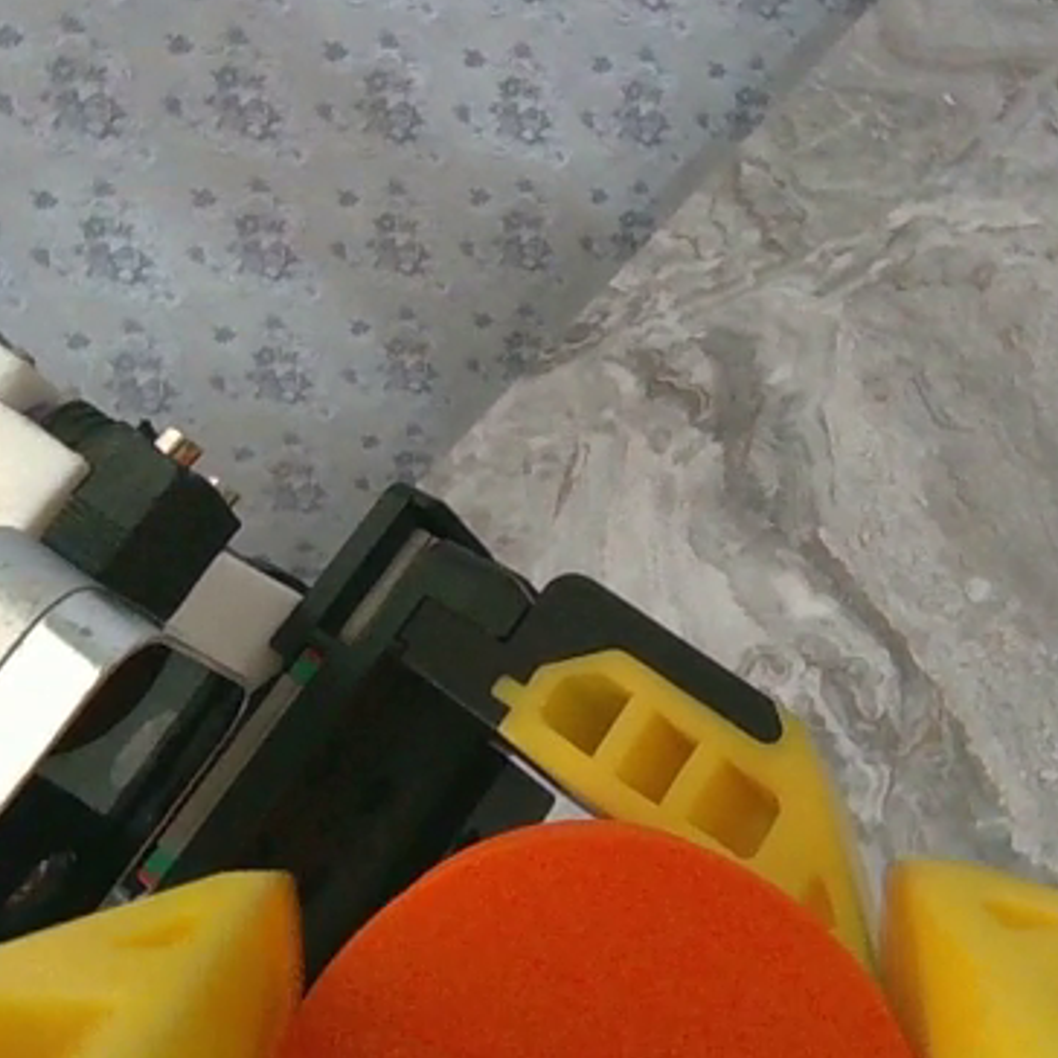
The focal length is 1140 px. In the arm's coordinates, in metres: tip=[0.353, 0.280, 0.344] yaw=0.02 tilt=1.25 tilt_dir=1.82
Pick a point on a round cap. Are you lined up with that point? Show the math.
Round cap: at (588, 1010)
Where the gripper would land if lowered straight down: (589, 919)
Error right in the image ≈ 0.006 m
Error up in the image ≈ -0.011 m
Image right, in the arm's axes = (cos(yaw), sin(yaw)) = (cos(0.02), sin(0.02)) = (1.000, 0.020)
Image up, in the arm's axes = (-sin(yaw), cos(yaw)) = (-0.020, 1.000)
Move = error right × image right + error up × image up = 0.006 × (1.000, 0.020) + (-0.011) × (-0.020, 1.000) = (0.006, -0.011) m
New position = tip + move = (0.353, 0.280) + (0.006, -0.011) = (0.359, 0.269) m
Distance to move = √(0.006² + (-0.011)²) = 0.013 m
Lined up (within 0.02 m)? 0.013 < 0.02, so yes
